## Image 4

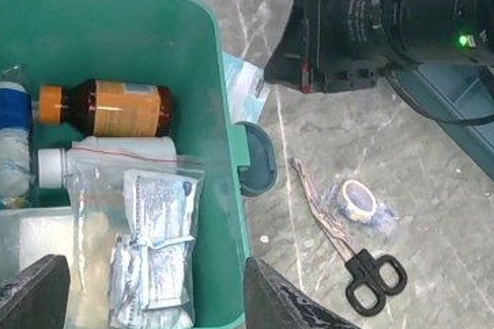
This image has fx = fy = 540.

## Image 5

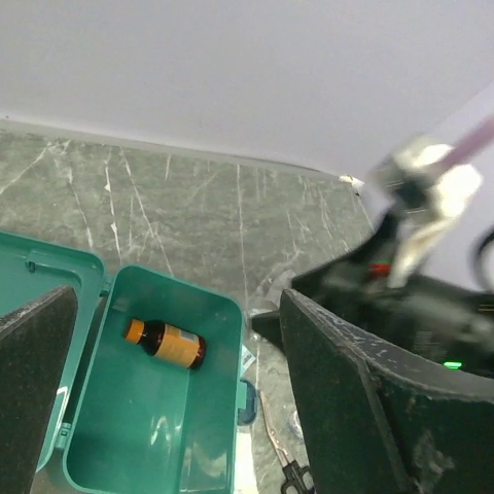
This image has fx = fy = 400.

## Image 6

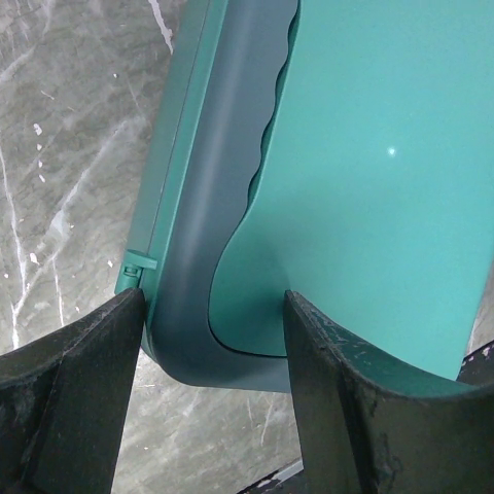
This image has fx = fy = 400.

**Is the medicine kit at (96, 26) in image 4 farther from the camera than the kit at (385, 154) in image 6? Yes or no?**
Yes

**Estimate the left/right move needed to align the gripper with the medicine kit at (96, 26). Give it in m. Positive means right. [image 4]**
-0.059

